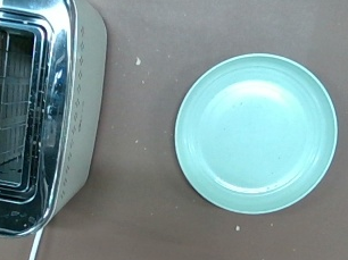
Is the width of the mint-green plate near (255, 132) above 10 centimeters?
yes
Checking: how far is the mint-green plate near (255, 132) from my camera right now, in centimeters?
Around 55.9 centimeters.
